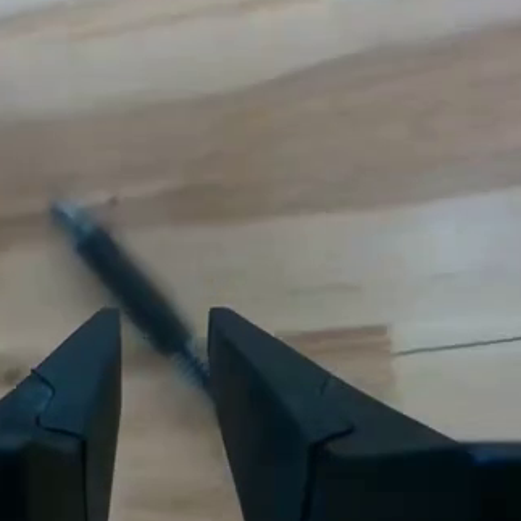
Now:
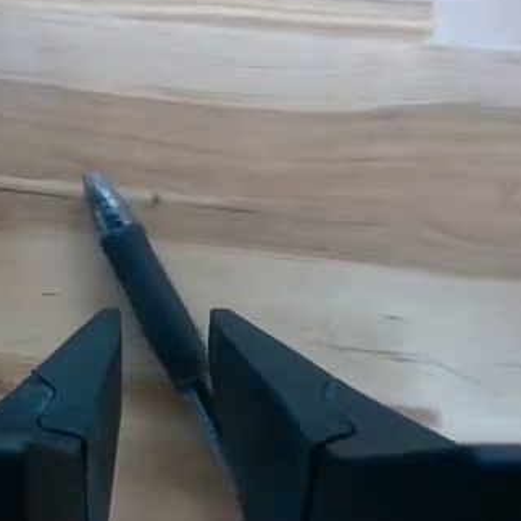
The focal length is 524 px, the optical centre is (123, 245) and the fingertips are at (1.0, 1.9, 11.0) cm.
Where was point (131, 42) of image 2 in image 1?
[62, 63]
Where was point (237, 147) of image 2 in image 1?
[175, 135]
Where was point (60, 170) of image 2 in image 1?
[32, 191]
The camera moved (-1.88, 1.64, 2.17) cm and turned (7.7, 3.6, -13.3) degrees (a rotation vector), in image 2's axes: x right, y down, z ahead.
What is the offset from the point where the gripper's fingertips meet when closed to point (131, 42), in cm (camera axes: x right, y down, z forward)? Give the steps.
Same point in image 1: (62, 63)
Lens distortion: small
Without the rotation = (62, 63) rotated by (-7.7, -3.6, 13.3) degrees = (66, 125)
Parallax in y = 125 − 42 = 83 px
Pixels from centre = 125 − 245 = -120 px
Depth = (focal length × move down − pixels from centre × move ahead) / parallax = (524 × 1.64 − (-120) × 2.17) / 83 = (859.36 − (-260.4)) / 83 = 1119.76 / 83 = 13.5 cm
Right of the camera = (x − centre x) × depth / focal length = (131 − 123) × 13.5 / 524 = 0.2 cm
Down from the camera = (y − centre y) × depth / focal length = (42 − 245) × 13.5 / 524 = -5.2 cm
Offset = (right, down, depth) − fingertips = (0.2, -5.2, 13.5) − (1.0, 1.9, 11.0) = (-0.8, -7.1, 2.5) cm
Would closing now pinch that exact spot? no
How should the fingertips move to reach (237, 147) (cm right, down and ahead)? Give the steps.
Same point in image 1: (175, 135)
Lens distortion: small
Without the rotation = (175, 135) rotated by (-7.7, -3.6, 13.3) degrees = (157, 217)
Parallax in x = 157 − 237 = -80 px
Pixels from centre = 157 − 123 = 34 px
Depth = (focal length × move right − pixels from centre × move ahead) / parallax = (524 × (-1.88) − 34 × 2.17) / (-80) = (-985.12 − 73.78) / (-80) = -1058.9 / (-80) = 13.2 cm
Right of the camera = (x − centre x) × depth / focal length = (237 − 123) × 13.2 / 524 = 2.9 cm
Down from the camera = (y − centre y) × depth / focal length = (147 − 245) × 13.2 / 524 = -2.5 cm
Offset = (right, down, depth) − fingertips = (2.9, -2.5, 13.2) − (1.0, 1.9, 11.0) = (1.9, -4.4, 2.2) cm
Would closing now pinch that exact spot? no
